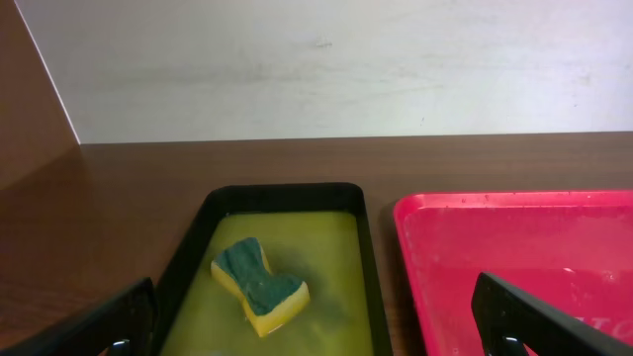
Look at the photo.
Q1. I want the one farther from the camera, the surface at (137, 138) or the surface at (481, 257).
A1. The surface at (137, 138), by depth.

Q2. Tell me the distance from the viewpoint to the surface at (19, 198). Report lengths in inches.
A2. 19.1 in, roughly.

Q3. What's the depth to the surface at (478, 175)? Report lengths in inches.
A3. It's 18.6 in away.

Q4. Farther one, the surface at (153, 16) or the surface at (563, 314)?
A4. The surface at (153, 16).

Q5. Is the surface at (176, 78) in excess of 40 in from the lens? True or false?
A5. false

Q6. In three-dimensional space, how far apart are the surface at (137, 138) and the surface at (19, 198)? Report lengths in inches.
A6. It's about 8.6 in.

